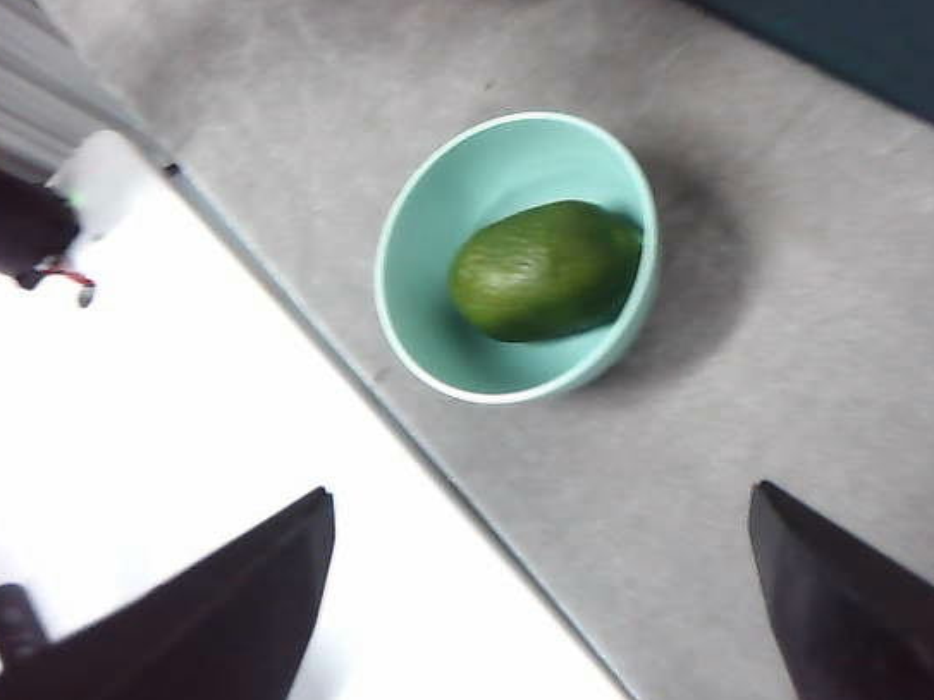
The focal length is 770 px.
**Is the bowl located at (444, 317) left of the claw?
1: No 2: Yes**
2

**so is the avocado located at (546, 269) more than 24 cm from the fingertips in a straight line or what?
1: Yes 2: No**
2

